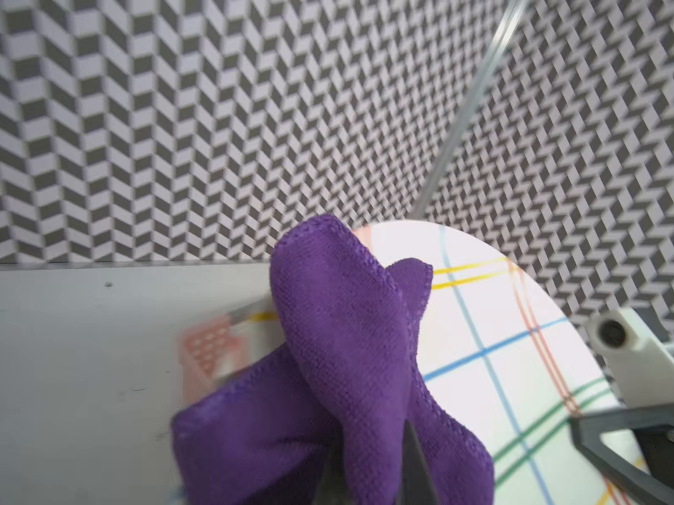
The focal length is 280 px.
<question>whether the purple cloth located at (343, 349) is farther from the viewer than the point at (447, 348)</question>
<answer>No</answer>
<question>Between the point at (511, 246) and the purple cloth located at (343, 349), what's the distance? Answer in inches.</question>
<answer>Around 28.5 inches</answer>
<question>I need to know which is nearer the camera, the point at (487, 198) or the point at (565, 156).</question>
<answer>The point at (565, 156)</answer>
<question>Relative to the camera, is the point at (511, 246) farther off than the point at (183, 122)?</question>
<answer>Yes</answer>
